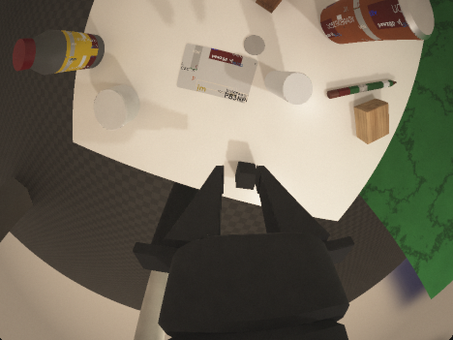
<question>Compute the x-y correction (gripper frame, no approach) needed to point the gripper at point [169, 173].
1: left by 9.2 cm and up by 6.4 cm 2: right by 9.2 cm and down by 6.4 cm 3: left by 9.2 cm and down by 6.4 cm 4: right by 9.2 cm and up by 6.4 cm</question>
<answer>3</answer>
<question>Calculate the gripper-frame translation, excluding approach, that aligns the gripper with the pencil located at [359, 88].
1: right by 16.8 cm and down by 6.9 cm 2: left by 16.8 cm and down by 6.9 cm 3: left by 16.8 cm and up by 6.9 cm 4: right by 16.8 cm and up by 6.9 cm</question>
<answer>4</answer>
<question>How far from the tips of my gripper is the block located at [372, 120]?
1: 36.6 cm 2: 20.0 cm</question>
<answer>2</answer>
